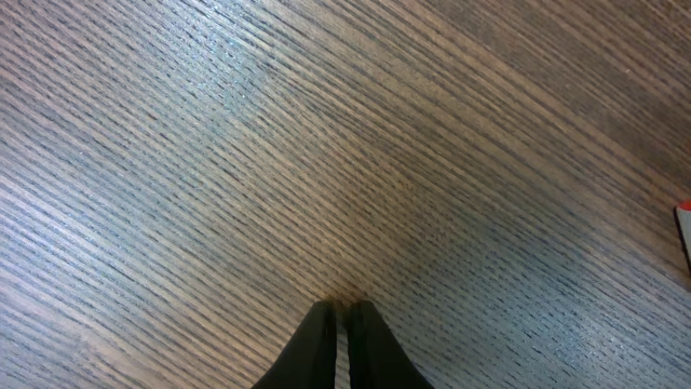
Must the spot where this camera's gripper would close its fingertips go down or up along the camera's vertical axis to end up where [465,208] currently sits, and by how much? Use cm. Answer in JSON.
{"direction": "up", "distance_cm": 3.0}

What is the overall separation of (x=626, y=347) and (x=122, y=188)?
5.96 inches

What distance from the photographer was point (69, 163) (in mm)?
91

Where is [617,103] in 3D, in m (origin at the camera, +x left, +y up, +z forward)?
(-0.071, 0.024, 0.091)

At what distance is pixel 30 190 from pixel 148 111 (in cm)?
3.9

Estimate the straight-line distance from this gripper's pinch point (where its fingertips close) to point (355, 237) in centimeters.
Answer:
2.3

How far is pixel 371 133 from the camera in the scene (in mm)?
91

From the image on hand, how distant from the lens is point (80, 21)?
85mm

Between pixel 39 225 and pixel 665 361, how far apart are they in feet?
0.605

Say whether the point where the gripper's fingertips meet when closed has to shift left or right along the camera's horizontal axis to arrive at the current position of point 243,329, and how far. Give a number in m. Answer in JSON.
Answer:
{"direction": "left", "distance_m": 0.029}

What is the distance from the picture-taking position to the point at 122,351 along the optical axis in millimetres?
100

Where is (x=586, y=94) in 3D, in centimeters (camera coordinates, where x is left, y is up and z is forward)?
(-6.2, 2.6, 9.1)

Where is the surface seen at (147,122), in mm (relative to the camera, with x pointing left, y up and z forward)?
(51, 19, 89)

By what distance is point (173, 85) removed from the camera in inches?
3.47

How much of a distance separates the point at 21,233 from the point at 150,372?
2.04 inches

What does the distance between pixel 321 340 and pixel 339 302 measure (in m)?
0.027

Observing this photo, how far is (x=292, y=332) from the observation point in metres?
0.100

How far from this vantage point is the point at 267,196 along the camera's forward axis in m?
0.093

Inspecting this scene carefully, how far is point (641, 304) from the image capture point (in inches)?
4.01

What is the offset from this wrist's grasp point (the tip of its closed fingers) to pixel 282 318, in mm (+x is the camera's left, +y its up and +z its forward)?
(18, -1, 4)

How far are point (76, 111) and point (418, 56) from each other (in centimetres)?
8.8

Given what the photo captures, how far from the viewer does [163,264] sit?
0.096m
